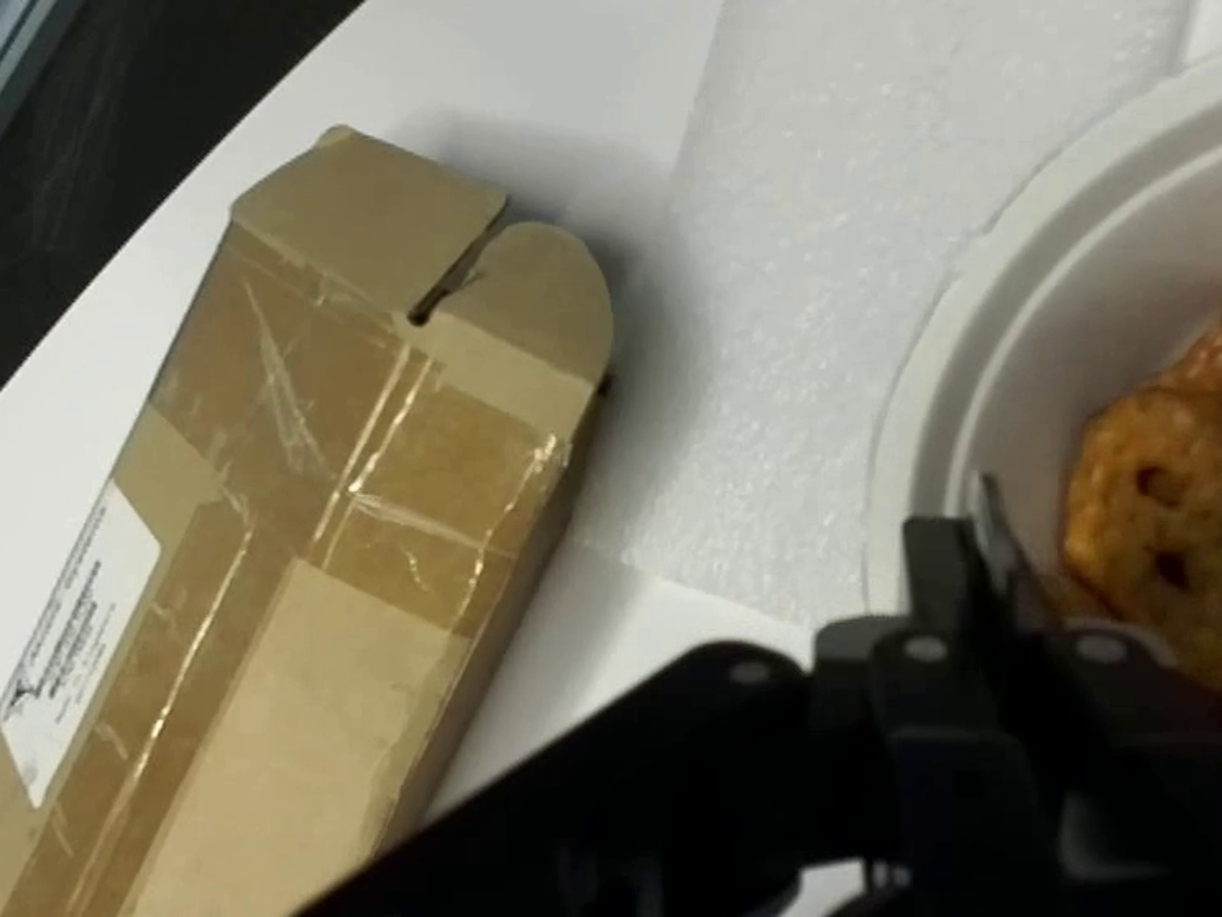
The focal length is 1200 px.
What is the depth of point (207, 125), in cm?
186.2
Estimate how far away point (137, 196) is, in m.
1.923
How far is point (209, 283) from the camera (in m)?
0.331
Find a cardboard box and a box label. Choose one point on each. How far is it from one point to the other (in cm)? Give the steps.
Cardboard box: at (326, 525), depth ≈ 25.8 cm
Box label: at (114, 557), depth ≈ 32.2 cm
Gap across the image ≈ 7.9 cm
Depth gap = 32.2 − 25.8 = 6.4 cm
Total distance = √(gap across the image² + depth gap²) = √(7.9² + 6.4²) = 10.2 cm
